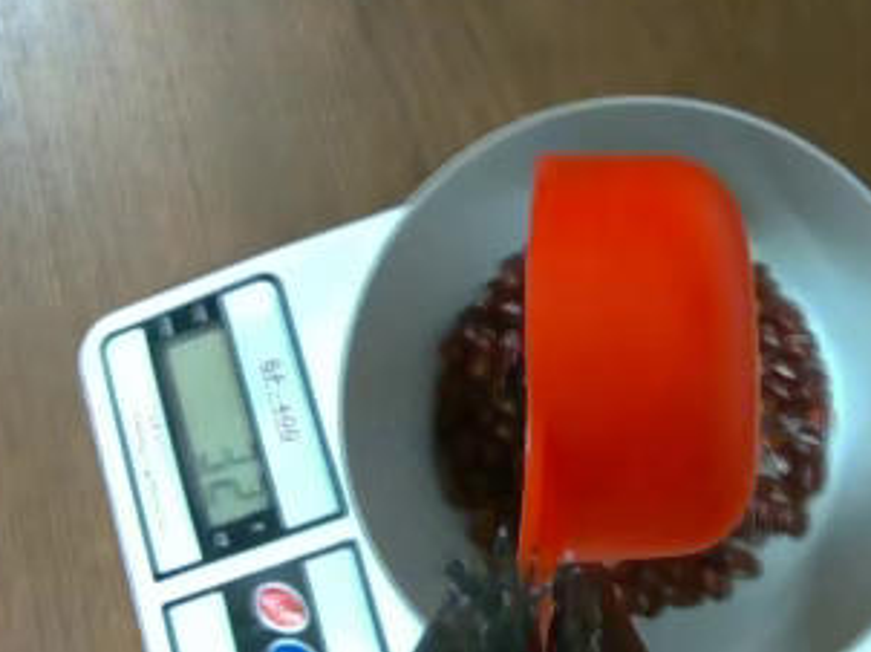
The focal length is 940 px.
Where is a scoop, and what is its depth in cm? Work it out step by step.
Position in the image: (644, 396)
Edge pixels: (637, 557), (646, 156)
Size in pixels = sqrt((646 - 637)^2 + (557 - 156)^2) = 401 px
Actual size ≈ 4.9 cm
Distance = focal length * actual size / size in pixels = 940 * 4.9 / 401 = 11.5 cm
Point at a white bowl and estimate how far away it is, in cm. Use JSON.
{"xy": [765, 650], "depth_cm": 18.4}
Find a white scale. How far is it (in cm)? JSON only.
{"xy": [278, 621], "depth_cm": 23.7}
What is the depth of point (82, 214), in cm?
28.3
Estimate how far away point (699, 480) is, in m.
0.11
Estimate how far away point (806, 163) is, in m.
0.19
